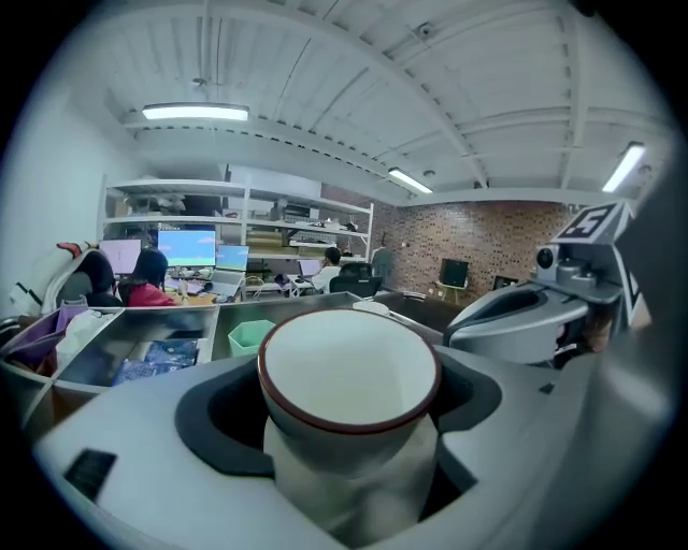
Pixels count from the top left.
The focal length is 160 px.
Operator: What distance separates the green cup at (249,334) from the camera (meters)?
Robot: approximately 0.21 m
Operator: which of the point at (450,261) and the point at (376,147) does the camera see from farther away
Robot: the point at (450,261)
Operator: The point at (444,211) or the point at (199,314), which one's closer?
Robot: the point at (199,314)
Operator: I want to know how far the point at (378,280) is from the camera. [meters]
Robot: approximately 1.46 m
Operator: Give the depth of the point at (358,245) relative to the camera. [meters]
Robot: approximately 5.36 m
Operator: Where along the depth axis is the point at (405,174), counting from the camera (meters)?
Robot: approximately 2.25 m
